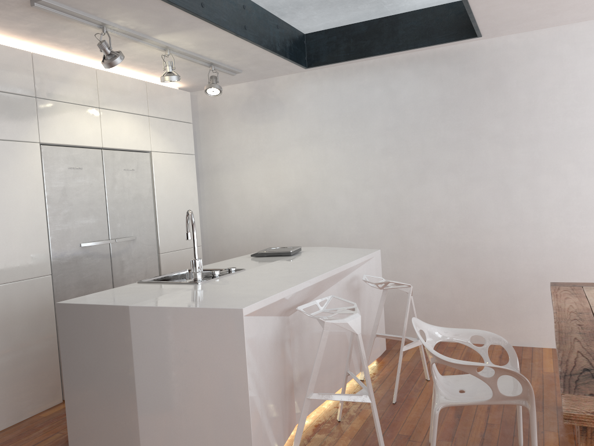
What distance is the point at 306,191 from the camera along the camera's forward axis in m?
4.92

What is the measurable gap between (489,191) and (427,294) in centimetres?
102

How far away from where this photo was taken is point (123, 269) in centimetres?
422

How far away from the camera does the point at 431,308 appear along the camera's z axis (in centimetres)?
450

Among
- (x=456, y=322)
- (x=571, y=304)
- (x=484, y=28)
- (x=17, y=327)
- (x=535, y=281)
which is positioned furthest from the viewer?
(x=456, y=322)

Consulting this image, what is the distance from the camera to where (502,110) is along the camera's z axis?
13.6 ft

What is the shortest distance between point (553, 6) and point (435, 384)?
270cm

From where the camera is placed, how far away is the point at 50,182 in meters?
3.62

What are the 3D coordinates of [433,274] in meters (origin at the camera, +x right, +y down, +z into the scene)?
(1.18, 0.45, 4.47)

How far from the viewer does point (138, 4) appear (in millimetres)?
2975

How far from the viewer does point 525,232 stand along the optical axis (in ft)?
13.5

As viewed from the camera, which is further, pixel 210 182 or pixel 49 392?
pixel 210 182

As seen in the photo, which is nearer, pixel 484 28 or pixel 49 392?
pixel 49 392

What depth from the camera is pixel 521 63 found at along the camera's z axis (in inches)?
160

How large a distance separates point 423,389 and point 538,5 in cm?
268

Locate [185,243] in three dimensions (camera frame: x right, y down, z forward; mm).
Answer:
(-1073, 198, 4943)

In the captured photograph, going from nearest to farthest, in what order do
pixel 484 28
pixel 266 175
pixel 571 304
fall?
pixel 571 304 < pixel 484 28 < pixel 266 175

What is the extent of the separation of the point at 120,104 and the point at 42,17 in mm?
1202

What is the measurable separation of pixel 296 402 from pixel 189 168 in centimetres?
285

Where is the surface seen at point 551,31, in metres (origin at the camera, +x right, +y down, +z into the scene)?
(1.96, -1.47, 3.95)

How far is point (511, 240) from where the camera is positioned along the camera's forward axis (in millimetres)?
4179

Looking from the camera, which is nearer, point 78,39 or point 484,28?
point 78,39

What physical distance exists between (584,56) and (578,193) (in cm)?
102
